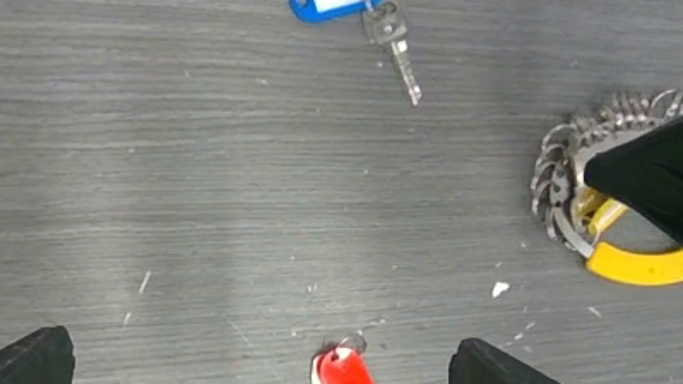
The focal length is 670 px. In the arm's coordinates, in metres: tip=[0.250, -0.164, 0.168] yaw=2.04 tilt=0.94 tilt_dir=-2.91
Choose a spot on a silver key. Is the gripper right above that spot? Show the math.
Silver key: at (384, 21)
Going straight down, the gripper lands at: (153, 314)
Offset right in the picture: about 0.108 m
Offset up in the picture: about 0.142 m
Picture right, in the arm's axes = (cos(yaw), sin(yaw)) = (cos(2.04), sin(2.04)) = (-0.452, 0.892)
Picture up, in the arm's axes = (-sin(yaw), cos(yaw)) = (-0.892, -0.452)
Move = offset right * picture right + offset up * picture up = 0.108 * (-0.452, 0.892) + 0.142 * (-0.892, -0.452) = (-0.175, 0.032) m
Goal = tip + move = (0.250, -0.164) + (-0.175, 0.032) = (0.075, -0.132) m
Length of the move = sqrt((-0.175)^2 + 0.032^2) = 0.178 m
Lined up (within 0.02 m)? 0.178 >= 0.02, so no
